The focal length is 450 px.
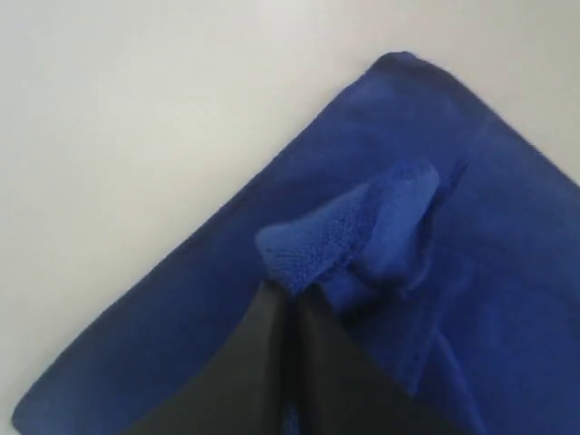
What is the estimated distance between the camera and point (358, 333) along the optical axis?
20.6 cm

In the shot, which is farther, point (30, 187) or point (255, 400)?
point (30, 187)

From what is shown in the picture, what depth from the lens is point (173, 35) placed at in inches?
10.74

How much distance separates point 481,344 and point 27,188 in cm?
25.2

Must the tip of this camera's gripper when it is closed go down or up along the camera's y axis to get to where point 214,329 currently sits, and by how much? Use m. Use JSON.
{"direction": "down", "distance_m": 0.033}

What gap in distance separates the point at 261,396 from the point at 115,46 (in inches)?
10.20

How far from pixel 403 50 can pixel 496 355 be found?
0.173 m

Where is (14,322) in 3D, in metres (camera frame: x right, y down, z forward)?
(-0.142, 0.064, 0.233)

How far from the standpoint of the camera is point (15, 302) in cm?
23.5

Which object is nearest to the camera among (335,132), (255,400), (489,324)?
(255,400)

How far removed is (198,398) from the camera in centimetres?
6.7

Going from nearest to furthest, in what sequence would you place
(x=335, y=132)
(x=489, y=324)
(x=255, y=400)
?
(x=255, y=400)
(x=489, y=324)
(x=335, y=132)

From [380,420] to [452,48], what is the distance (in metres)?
0.249

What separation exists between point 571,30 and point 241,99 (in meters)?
0.198

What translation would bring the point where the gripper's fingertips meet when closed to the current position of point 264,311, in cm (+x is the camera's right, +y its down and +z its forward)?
(-0.5, -0.7, -2.3)

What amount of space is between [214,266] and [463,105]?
16.2 centimetres

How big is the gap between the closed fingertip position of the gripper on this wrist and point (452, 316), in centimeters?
13.0

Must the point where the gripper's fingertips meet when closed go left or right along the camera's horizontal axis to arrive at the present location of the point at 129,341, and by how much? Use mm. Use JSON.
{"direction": "left", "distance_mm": 79}

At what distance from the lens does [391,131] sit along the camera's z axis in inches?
9.71

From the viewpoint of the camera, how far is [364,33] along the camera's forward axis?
268 millimetres

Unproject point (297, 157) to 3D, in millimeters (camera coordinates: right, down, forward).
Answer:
(5, -23, 247)

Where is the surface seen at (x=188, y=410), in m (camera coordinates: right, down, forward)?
(-0.014, 0.030, 0.063)

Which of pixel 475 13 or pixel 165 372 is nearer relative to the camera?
pixel 165 372

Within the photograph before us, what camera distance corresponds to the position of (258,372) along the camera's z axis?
75mm

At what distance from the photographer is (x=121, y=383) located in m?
0.219

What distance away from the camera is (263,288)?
0.111 metres

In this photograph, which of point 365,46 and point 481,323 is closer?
point 481,323
